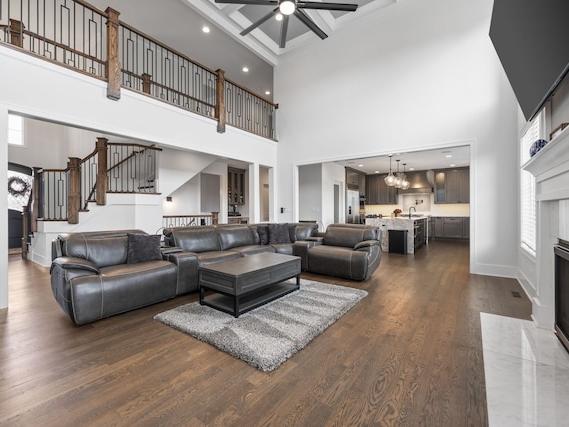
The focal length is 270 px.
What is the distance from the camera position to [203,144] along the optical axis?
17.4ft

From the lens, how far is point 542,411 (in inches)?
56.6

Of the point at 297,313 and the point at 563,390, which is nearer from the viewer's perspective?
the point at 563,390

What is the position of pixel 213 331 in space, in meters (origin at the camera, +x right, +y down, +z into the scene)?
(-0.63, 1.04, 2.37)

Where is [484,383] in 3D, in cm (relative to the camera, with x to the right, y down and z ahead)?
(126, 107, 168)

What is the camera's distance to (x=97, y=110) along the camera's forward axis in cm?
379

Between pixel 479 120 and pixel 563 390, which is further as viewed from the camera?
pixel 479 120

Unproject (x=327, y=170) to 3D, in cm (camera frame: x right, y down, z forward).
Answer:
(131, -131, 813)

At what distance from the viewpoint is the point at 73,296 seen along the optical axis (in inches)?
97.3

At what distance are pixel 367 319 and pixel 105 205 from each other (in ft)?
17.8

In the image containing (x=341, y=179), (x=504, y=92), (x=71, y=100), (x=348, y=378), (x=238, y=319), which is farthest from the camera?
(x=341, y=179)

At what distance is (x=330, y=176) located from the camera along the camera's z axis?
833 centimetres

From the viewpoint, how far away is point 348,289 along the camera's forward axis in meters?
3.56

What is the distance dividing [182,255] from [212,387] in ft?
6.77

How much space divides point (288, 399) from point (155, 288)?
213cm

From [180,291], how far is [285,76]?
6.14 m

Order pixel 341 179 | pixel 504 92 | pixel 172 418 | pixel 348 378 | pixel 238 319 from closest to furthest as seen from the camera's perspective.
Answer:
pixel 172 418
pixel 348 378
pixel 238 319
pixel 504 92
pixel 341 179

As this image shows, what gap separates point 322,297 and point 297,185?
4022 mm

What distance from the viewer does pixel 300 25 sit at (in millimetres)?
6218

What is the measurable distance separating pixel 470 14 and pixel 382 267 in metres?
4.63

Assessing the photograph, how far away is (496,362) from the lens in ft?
6.24

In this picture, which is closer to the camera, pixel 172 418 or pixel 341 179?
pixel 172 418

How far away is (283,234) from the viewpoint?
5.24m
